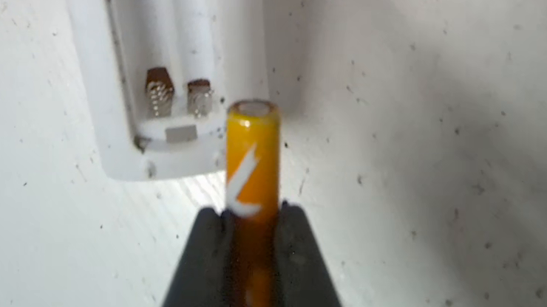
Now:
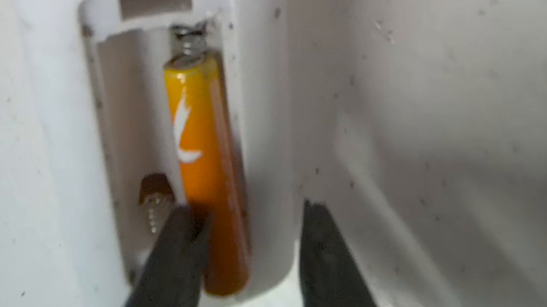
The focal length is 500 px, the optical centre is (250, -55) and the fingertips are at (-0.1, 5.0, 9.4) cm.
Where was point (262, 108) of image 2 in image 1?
[235, 11]
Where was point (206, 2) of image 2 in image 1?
out of view
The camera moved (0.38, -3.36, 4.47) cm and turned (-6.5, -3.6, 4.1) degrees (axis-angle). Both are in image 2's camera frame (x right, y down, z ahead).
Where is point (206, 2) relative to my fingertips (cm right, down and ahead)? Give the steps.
Same point in image 1: out of view, so can't triangulate
Estimated depth ≈ 8.5 cm
Right of the camera = (x − centre x) × depth / focal length = (206 − 250) × 8.5 / 500 = -0.7 cm
Down from the camera = (y − centre y) × depth / focal length = (2 − (-55)) × 8.5 / 500 = 1.0 cm
From the fingertips = (right, down, depth) − fingertips = (-0.7, 1.0, 8.5) − (-0.1, 5.0, 9.4) = (-0.6, -4.0, -0.9) cm
Between the fingers? no
